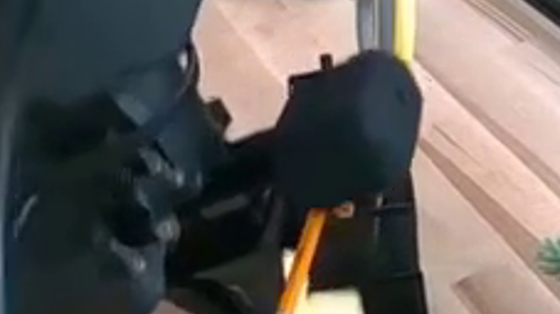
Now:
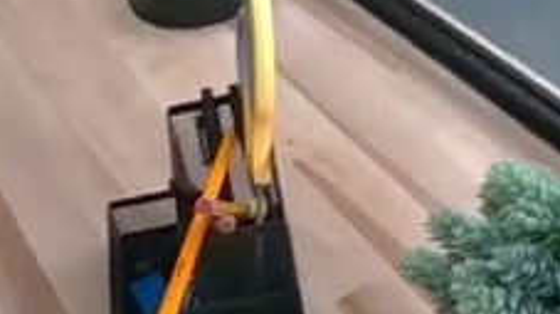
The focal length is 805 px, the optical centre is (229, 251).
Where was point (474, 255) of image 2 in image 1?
out of view
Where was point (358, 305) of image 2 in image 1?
[478, 292]
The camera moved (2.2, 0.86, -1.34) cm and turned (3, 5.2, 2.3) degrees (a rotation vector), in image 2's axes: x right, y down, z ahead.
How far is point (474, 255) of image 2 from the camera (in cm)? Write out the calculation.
In image 1: out of view, so can't triangulate
Estimated depth: about 33.1 cm
